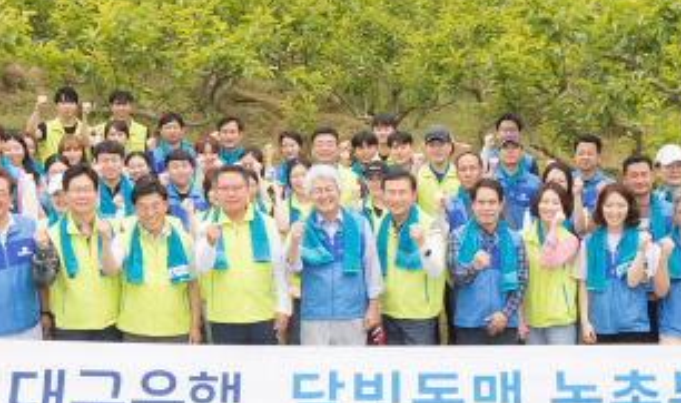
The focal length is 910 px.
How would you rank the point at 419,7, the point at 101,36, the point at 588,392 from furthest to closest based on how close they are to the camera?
1. the point at 419,7
2. the point at 101,36
3. the point at 588,392

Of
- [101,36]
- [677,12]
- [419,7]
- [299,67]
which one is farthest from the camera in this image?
[419,7]

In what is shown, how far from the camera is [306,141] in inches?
583

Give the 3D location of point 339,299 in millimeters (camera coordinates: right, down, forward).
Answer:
(-5, 550, 5154)

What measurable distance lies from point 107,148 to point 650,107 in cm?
570

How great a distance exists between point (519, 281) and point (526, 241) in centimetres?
24

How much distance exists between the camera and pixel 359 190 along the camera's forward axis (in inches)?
245

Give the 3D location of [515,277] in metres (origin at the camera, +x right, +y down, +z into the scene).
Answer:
(1.00, 0.43, 5.19)

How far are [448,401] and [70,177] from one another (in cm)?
240

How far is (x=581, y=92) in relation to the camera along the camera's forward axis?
9240 mm

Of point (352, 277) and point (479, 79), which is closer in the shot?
point (352, 277)

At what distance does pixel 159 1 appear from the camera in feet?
41.4

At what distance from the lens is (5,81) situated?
55.3 feet

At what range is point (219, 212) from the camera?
203 inches

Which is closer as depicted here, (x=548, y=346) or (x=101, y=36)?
(x=548, y=346)

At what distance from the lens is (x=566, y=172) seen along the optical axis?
19.7 feet

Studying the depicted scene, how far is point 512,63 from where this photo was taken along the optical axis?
9.32 meters

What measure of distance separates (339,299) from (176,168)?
6.76ft

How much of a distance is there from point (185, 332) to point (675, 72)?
18.1ft

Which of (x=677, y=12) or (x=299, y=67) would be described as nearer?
(x=677, y=12)

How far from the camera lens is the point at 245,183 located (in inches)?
201

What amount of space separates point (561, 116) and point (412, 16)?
6.37 metres

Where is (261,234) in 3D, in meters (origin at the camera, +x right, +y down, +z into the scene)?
(-0.44, 0.19, 5.12)
